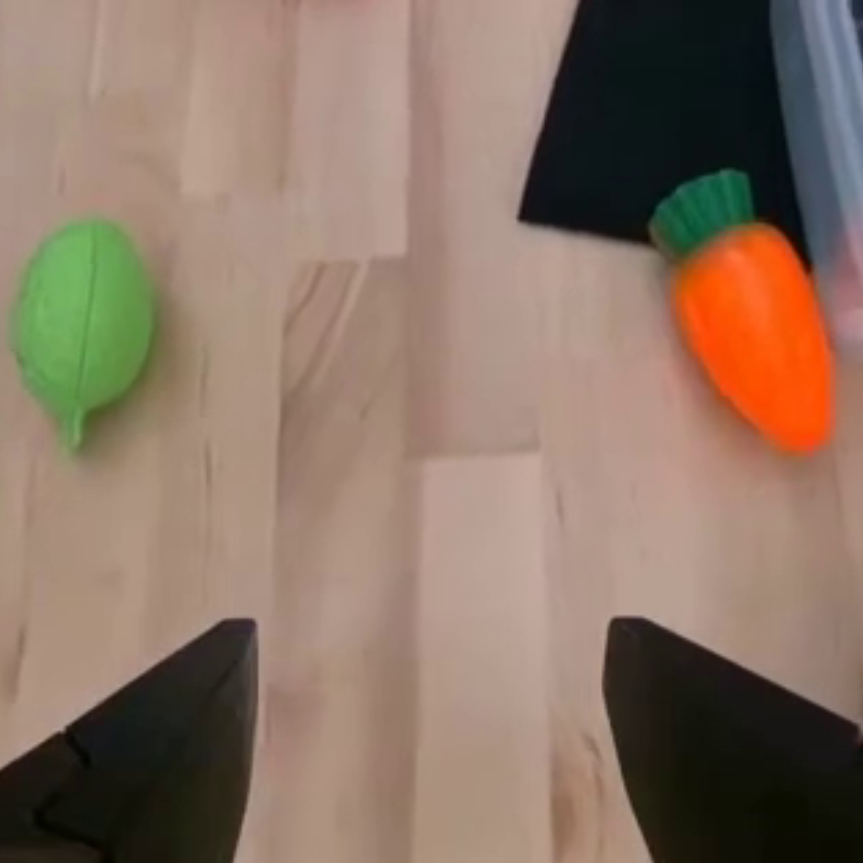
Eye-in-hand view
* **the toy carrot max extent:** 0.090 m
